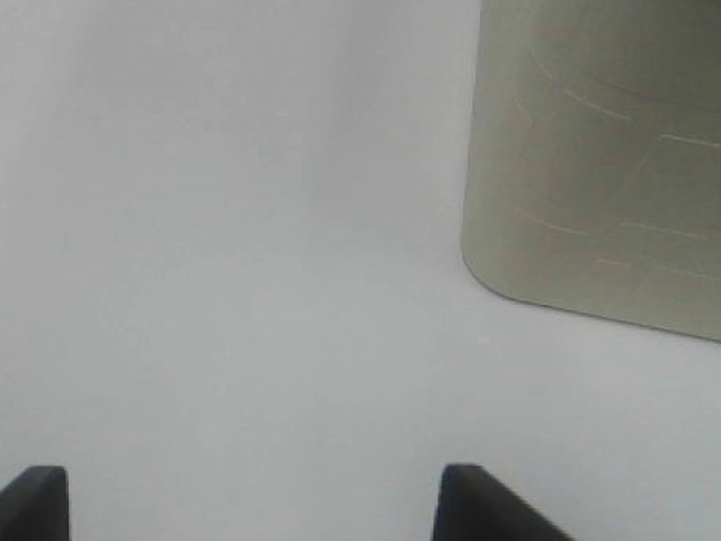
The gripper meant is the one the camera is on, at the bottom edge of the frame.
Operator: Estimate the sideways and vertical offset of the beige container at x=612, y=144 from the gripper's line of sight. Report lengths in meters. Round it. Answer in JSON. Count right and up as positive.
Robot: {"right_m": 0.13, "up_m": 0.03}
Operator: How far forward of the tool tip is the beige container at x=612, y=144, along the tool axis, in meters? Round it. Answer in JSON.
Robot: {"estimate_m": 0.19}
